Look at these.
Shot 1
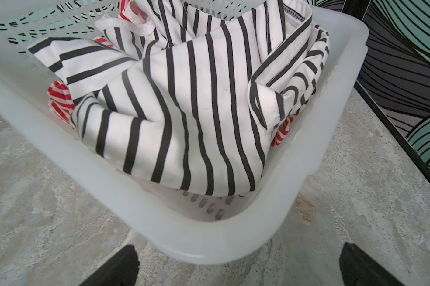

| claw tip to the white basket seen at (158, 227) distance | 3.8 cm |
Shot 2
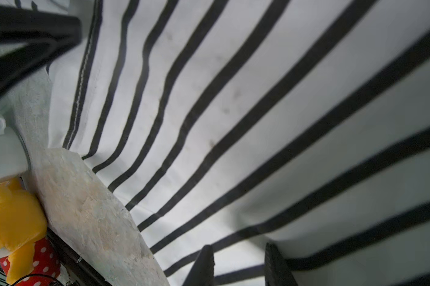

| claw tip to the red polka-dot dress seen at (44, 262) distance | 44.5 cm |
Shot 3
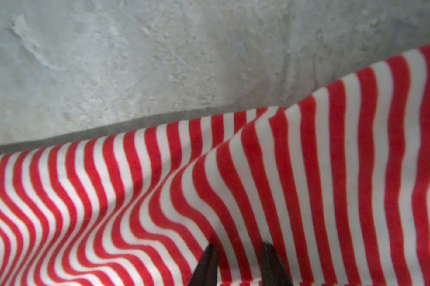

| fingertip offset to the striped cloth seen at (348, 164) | 4.3 cm to the right, then 4.5 cm up, then 0.3 cm forward |
